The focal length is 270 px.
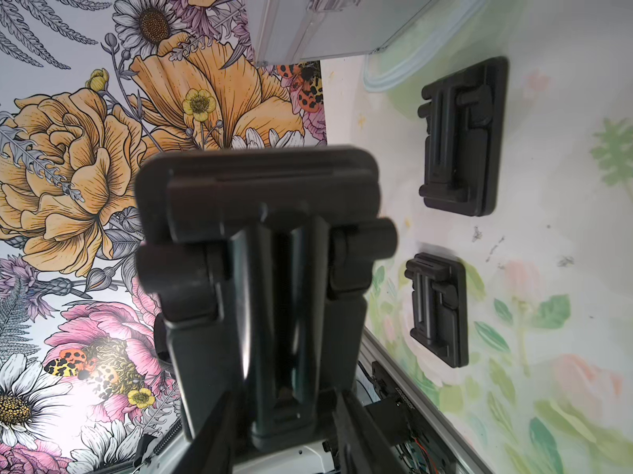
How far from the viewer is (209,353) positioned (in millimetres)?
80

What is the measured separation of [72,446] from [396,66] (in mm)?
1028

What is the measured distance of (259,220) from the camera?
6.5cm

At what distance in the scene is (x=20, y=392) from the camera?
53.0 centimetres

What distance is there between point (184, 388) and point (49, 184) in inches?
25.26

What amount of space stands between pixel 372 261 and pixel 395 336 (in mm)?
414

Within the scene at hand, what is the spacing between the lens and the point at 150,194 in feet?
0.208

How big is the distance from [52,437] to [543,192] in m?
1.027

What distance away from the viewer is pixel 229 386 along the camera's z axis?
86mm

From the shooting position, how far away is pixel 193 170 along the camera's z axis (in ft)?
0.214

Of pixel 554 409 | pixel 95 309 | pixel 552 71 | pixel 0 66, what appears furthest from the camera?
pixel 95 309

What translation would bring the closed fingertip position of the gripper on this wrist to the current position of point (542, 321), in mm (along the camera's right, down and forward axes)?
(187, 9, 138)

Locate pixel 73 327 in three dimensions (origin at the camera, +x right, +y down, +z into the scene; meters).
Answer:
(-0.556, 0.192, 0.539)

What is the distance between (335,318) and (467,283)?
0.824ft

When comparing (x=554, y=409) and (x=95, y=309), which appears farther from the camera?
(x=95, y=309)

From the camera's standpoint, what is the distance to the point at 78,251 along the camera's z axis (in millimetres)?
513

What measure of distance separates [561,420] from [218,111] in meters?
0.638

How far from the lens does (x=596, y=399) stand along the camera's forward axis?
0.205 meters

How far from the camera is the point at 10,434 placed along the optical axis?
21.24 inches

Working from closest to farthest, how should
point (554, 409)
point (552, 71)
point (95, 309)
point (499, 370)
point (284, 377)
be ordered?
point (284, 377), point (552, 71), point (554, 409), point (499, 370), point (95, 309)

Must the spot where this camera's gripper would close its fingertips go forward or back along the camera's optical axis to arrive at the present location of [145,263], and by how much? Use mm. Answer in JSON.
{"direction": "back", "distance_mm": 29}

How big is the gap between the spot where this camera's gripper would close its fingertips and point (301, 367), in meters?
0.019

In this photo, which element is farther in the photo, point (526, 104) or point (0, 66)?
point (0, 66)

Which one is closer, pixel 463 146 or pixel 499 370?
pixel 463 146

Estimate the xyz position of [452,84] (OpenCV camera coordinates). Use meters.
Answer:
(0.109, -0.115, 0.236)

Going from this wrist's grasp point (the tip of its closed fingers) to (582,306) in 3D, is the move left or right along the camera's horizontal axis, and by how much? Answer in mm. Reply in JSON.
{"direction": "right", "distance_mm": 191}

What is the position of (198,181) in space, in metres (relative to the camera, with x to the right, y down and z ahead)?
(-0.029, -0.013, 0.063)
